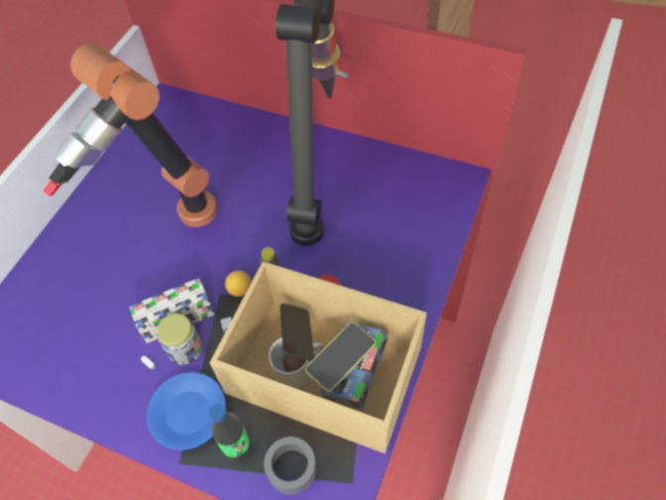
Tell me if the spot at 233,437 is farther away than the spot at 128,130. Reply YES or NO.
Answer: NO
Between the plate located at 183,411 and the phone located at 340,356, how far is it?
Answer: I get 0.38 m.
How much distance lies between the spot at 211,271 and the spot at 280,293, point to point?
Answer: My estimate is 0.23 m.
